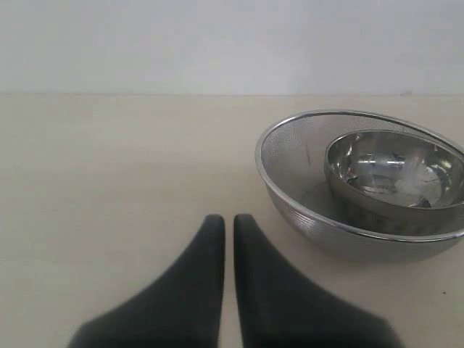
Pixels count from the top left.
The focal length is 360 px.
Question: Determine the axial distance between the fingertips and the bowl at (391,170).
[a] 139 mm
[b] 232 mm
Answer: b

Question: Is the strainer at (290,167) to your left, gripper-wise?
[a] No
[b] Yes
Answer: a

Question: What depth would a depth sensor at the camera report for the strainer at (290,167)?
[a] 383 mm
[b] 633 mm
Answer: a

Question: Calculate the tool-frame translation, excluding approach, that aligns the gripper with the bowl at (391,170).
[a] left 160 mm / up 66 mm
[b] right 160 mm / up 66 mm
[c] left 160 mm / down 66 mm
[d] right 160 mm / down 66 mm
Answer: d

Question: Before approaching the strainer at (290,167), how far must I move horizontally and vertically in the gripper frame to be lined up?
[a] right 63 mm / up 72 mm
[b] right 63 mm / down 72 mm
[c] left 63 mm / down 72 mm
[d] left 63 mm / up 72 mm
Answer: b

